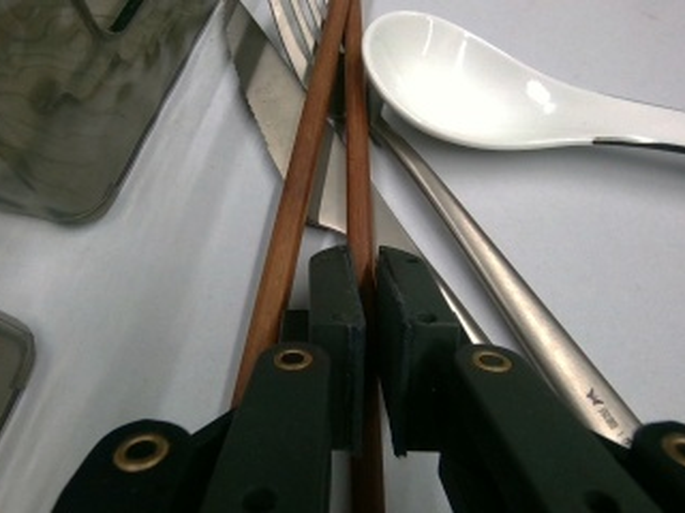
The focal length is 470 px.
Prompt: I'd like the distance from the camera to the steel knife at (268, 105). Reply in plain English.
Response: The steel knife at (268, 105) is at a depth of 13.8 centimeters.

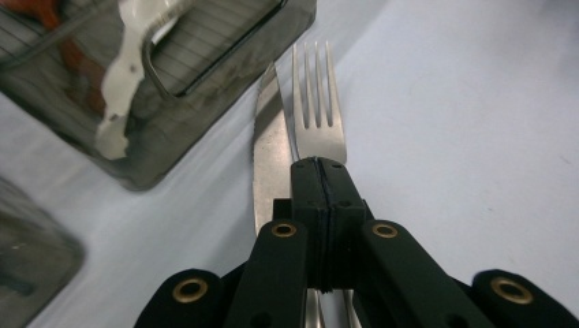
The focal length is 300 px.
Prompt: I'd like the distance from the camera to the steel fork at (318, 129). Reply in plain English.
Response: The steel fork at (318, 129) is at a depth of 15.0 centimeters.

